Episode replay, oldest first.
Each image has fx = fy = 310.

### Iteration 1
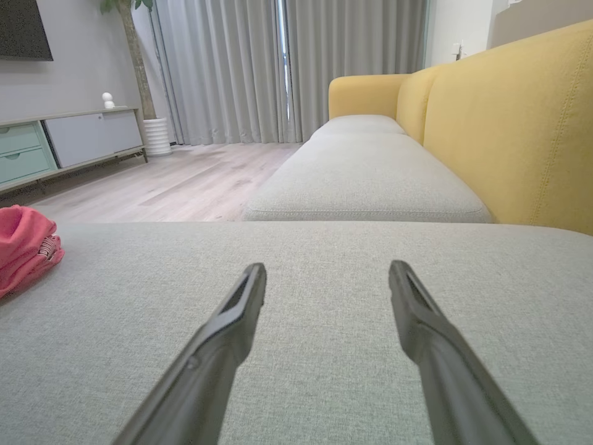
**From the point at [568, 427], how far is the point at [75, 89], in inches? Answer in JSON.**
{"estimate_in": 135.3}

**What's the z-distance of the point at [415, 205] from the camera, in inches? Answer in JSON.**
{"estimate_in": 24.3}

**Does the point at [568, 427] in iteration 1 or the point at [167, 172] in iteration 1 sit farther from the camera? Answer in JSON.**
{"estimate": "point at [167, 172] in iteration 1"}


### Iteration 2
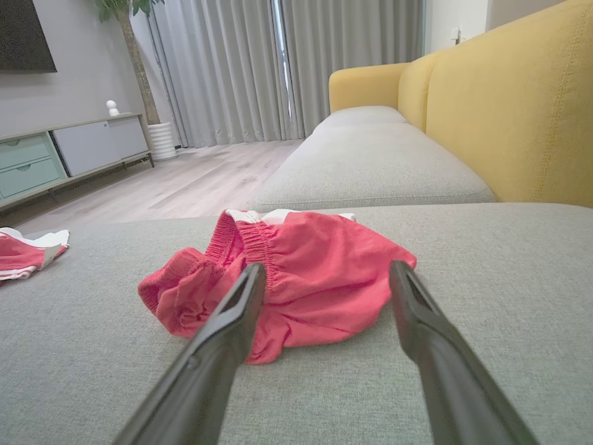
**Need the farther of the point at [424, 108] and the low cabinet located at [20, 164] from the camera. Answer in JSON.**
{"estimate": "low cabinet located at [20, 164]"}


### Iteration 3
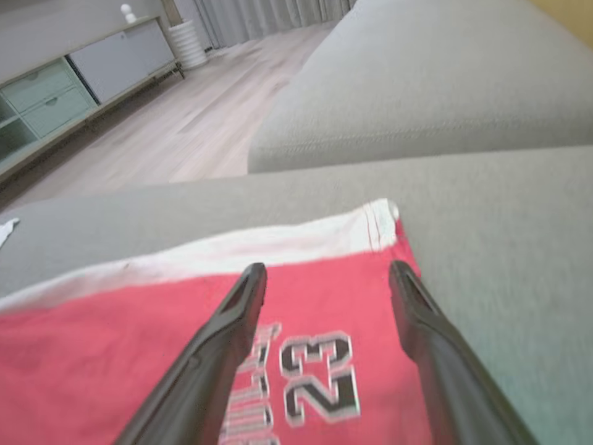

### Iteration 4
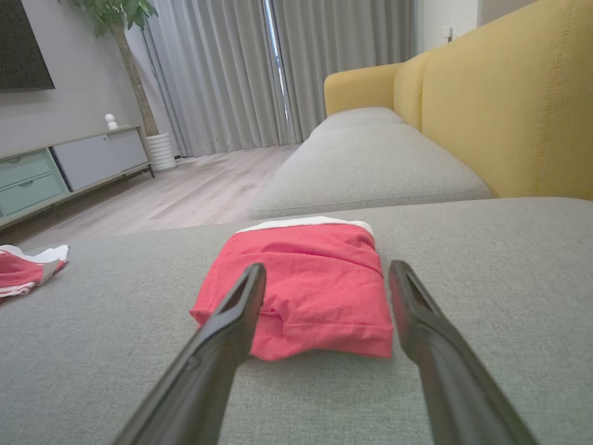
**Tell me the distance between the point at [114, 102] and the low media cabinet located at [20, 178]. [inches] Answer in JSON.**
{"estimate_in": 58.4}


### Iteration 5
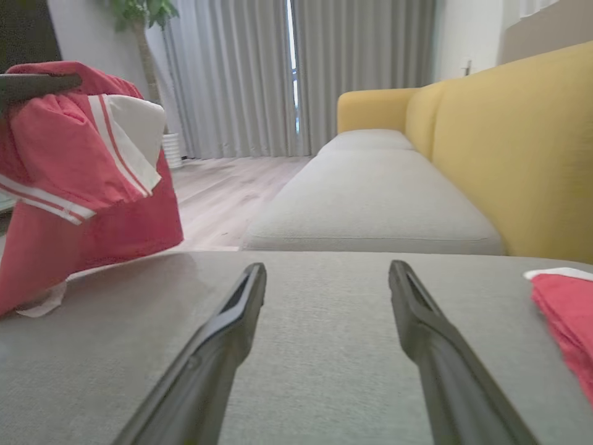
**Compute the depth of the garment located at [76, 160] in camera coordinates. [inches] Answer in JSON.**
{"estimate_in": 10.5}

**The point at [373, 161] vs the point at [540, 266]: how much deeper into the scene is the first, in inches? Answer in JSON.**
{"estimate_in": 31.4}

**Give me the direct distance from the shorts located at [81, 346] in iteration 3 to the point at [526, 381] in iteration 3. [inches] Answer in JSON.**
{"estimate_in": 8.7}

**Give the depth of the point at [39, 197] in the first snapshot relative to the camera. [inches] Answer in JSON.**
{"estimate_in": 85.7}

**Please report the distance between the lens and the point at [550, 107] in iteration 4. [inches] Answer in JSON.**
{"estimate_in": 19.2}

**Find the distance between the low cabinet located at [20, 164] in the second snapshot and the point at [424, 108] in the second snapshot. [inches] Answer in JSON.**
{"estimate_in": 93.0}

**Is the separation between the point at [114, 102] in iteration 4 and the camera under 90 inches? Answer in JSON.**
{"estimate": false}

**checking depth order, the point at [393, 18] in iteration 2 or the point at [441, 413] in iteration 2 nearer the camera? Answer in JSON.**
{"estimate": "point at [441, 413] in iteration 2"}

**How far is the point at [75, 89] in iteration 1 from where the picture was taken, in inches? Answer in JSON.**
{"estimate_in": 105.9}

